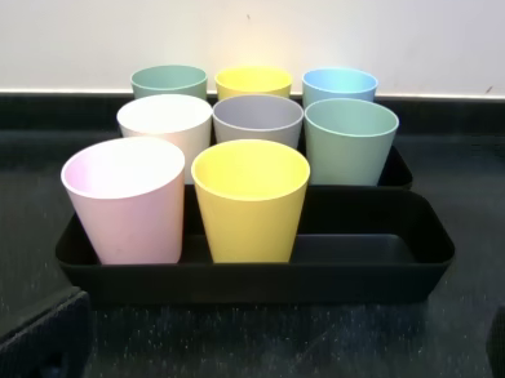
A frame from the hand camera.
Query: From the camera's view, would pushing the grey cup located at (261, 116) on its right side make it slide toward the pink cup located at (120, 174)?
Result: yes
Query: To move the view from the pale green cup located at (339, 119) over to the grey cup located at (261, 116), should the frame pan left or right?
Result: left
